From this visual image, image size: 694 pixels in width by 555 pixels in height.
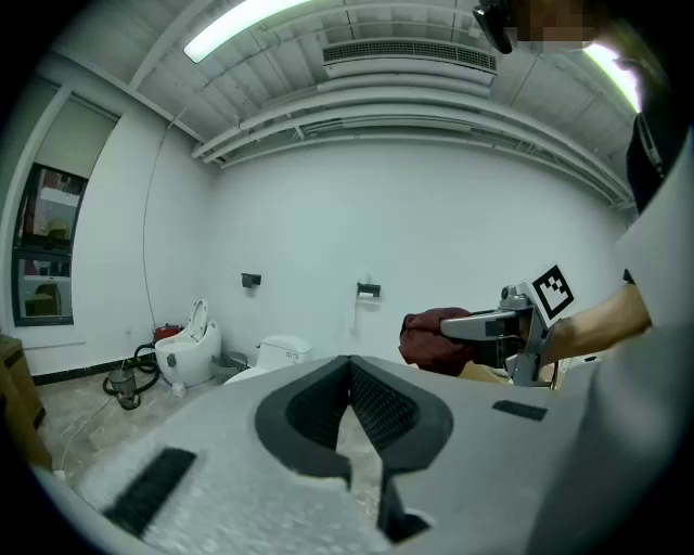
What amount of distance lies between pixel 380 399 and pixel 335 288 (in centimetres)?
127.2

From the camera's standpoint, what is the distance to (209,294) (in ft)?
5.49

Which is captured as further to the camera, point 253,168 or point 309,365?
point 253,168

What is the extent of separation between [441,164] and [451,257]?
34.19 inches

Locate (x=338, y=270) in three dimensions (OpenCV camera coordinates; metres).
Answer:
(-0.066, -0.049, 1.341)

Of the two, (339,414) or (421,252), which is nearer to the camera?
(339,414)

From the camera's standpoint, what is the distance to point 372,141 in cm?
133.5

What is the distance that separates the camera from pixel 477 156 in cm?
111.1

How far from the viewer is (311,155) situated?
1.47m

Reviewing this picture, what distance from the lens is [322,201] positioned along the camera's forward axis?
1.41 meters

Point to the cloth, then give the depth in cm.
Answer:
(433,336), 20.6 cm

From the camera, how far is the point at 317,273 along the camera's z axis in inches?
54.41

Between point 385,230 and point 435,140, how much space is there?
1030 mm

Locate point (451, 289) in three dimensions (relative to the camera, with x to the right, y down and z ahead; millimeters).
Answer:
(811, 105, 1141)

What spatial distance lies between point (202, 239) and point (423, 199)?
2661 millimetres

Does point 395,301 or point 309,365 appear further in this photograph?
point 395,301

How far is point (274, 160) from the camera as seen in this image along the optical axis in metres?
1.58

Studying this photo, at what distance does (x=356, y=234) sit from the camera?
4.345 ft
